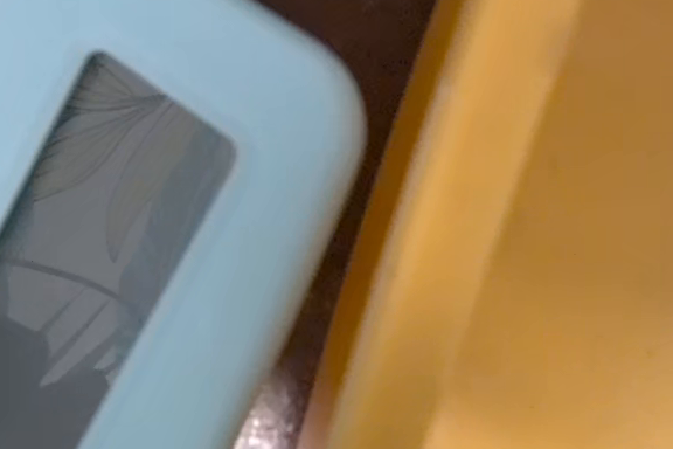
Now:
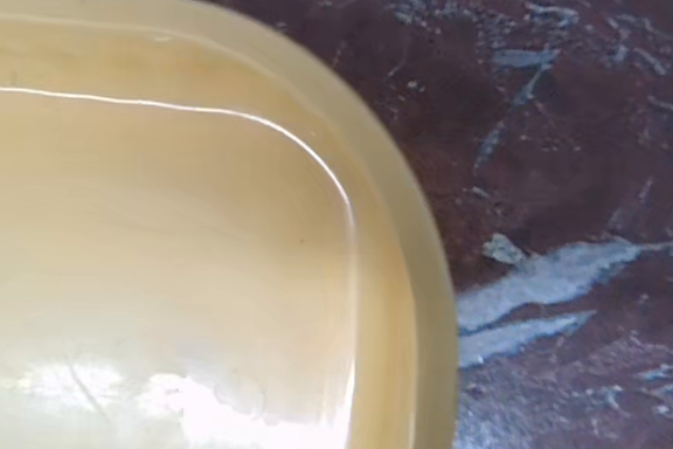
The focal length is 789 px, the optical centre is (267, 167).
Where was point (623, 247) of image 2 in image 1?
out of view
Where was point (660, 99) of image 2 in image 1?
out of view
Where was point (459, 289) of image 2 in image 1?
out of view
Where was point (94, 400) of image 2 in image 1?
out of view
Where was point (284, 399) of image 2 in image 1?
out of view
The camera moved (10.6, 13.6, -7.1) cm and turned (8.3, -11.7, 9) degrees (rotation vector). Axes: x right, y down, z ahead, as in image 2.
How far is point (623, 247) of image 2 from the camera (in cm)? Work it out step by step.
In image 1: out of view, so can't triangulate
Depth ≈ 17.1 cm
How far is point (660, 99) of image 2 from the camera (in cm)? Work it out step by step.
In image 1: out of view, so can't triangulate
Depth ≈ 16.6 cm
